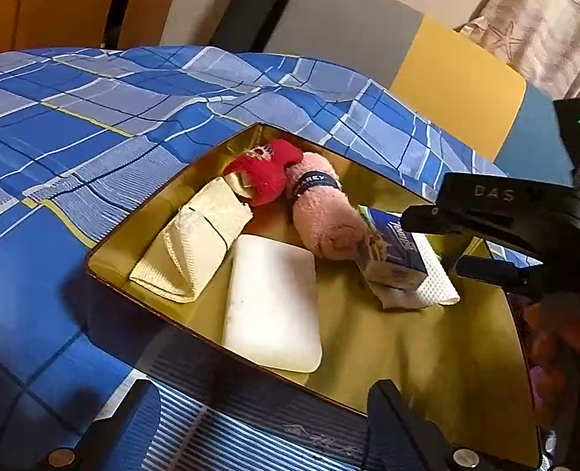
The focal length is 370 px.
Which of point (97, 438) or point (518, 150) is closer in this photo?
point (97, 438)

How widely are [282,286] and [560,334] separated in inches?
6.49

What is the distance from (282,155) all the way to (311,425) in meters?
0.233

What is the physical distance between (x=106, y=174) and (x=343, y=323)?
230mm

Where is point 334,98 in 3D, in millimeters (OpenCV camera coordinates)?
(92, -281, 702)

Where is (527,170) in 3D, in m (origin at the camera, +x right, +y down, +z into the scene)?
(0.736, -0.224, 0.949)

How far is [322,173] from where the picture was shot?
320 mm

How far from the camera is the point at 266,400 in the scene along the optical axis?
0.146m

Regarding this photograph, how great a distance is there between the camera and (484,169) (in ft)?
2.884

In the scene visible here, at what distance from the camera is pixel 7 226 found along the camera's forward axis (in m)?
0.197

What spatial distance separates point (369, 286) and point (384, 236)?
0.140ft

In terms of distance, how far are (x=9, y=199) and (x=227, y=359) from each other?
22.2 cm

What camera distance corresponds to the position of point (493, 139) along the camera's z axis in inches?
36.99

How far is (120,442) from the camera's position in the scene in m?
0.072

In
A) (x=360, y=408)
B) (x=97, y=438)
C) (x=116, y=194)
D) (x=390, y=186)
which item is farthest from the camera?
(x=390, y=186)

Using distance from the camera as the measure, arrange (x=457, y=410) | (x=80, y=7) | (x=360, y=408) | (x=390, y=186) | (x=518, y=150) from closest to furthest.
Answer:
(x=360, y=408) → (x=457, y=410) → (x=390, y=186) → (x=80, y=7) → (x=518, y=150)

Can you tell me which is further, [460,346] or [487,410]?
[460,346]

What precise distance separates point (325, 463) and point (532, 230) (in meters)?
0.155

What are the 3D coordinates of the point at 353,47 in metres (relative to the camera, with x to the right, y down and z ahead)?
(0.187, -0.544, 0.941)

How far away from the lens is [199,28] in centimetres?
123.9

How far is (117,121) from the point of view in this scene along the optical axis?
0.372m

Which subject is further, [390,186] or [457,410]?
[390,186]

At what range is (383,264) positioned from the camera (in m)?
0.268
